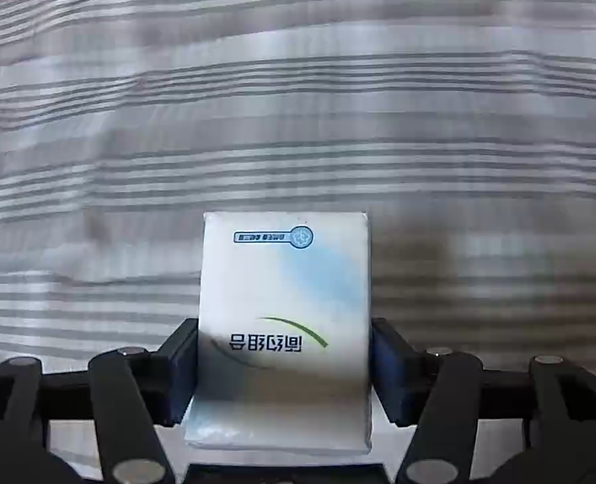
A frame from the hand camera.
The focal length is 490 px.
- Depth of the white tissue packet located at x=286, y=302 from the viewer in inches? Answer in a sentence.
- That's 5.0 inches.
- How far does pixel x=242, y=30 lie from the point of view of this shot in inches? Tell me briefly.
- Around 13.6 inches.
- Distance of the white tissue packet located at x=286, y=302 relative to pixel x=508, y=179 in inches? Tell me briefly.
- 7.1 inches or so.
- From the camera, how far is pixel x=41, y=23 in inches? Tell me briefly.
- 14.5 inches from the camera.
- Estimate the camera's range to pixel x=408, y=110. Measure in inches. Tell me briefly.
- Close to 11.7 inches.
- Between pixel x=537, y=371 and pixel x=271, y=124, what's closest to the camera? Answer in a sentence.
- Pixel x=537, y=371 is nearer the lens.
